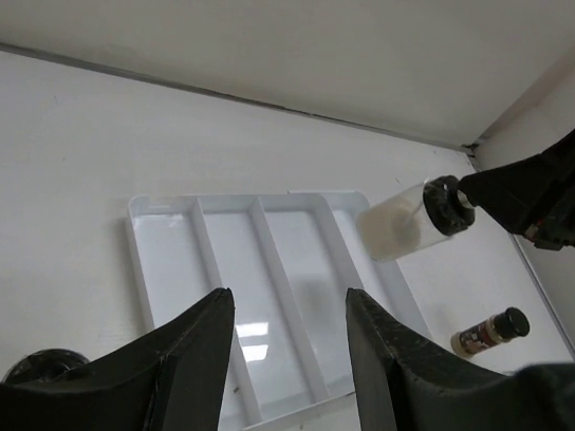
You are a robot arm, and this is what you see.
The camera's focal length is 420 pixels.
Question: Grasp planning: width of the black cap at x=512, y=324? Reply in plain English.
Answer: A gripper closing on the black cap at x=512, y=324 needs an opening of about 4.3 centimeters.

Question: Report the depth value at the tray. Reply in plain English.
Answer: The z-distance from the camera to the tray is 54.5 centimeters.

